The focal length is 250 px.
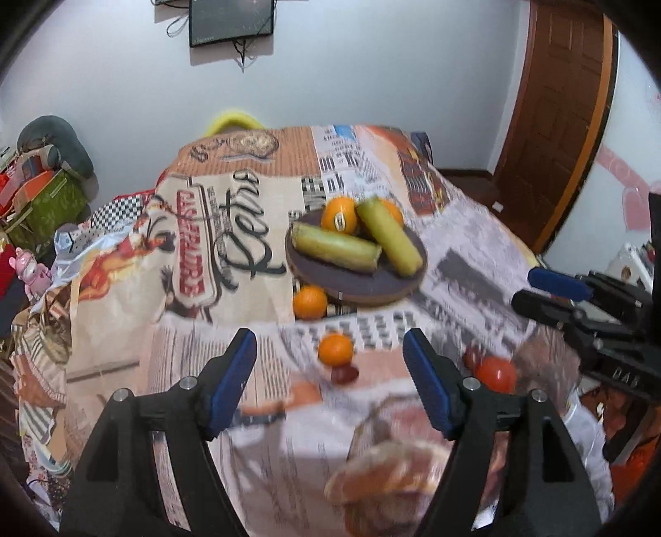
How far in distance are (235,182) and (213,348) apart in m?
0.323

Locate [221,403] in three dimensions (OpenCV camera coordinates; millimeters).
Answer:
(-35, 43, 66)

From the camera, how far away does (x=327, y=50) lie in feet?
3.126

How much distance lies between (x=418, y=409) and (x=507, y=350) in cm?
15.5

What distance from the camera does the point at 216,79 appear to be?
0.896 meters

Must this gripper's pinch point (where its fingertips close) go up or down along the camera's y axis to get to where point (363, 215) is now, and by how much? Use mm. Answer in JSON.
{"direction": "up", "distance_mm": 97}

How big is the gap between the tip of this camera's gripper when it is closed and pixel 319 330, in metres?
0.140

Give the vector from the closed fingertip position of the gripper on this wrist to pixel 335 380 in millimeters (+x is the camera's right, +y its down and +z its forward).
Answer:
(4, 68, 84)

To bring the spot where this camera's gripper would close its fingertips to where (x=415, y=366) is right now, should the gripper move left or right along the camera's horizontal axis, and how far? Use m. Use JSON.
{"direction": "right", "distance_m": 0.033}

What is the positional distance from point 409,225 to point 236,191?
0.305 meters

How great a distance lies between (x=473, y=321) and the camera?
0.927 feet

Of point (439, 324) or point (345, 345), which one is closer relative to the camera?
point (345, 345)

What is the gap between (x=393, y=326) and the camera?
269 millimetres

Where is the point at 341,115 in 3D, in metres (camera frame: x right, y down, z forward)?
(0.055, -0.858, 1.259)

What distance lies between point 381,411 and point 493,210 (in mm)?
1894

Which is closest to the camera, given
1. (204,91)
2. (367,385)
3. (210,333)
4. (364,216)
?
(367,385)

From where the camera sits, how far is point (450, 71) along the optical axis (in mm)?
1164

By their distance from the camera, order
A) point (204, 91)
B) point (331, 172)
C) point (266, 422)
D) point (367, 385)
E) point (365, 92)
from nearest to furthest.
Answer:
1. point (266, 422)
2. point (367, 385)
3. point (331, 172)
4. point (204, 91)
5. point (365, 92)

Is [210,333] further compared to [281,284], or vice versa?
[281,284]

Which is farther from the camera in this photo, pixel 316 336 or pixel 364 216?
pixel 364 216

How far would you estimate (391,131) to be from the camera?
646 mm

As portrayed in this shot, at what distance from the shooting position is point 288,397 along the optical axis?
206 millimetres

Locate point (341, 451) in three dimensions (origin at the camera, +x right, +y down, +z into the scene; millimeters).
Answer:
(9, 153, 170)

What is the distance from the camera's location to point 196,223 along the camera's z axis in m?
0.377

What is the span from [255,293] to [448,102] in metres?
1.804

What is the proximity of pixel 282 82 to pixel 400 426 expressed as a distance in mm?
1402

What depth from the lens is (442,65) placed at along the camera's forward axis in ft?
3.688
